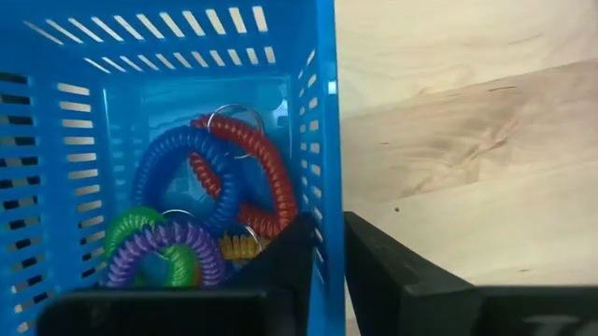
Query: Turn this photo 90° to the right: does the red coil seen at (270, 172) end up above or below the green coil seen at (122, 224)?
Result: below
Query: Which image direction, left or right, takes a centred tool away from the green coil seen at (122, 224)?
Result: right
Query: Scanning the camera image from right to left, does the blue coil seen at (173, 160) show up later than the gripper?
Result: yes
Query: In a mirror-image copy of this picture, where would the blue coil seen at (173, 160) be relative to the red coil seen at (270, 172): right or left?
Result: right
